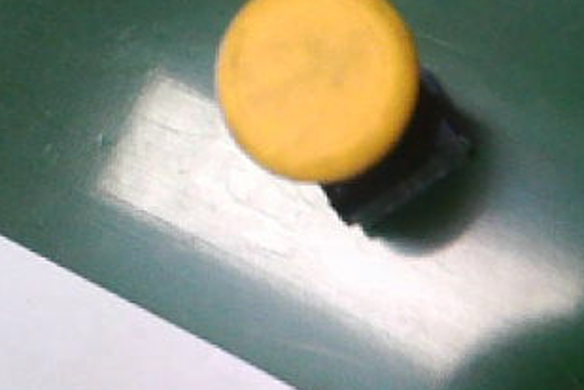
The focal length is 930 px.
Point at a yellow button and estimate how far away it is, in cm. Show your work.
Position in the image: (316, 55)
Edge pixels: (218, 78), (418, 78)
Size in pixels = 418 - 218 = 200 px
Actual size ≈ 3.4 cm
Depth = focal length · actual size / size in pixels = 930 · 3.4 / 200 = 15.8 cm
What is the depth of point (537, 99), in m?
0.232
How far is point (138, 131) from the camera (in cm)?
25.1
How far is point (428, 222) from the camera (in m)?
0.234
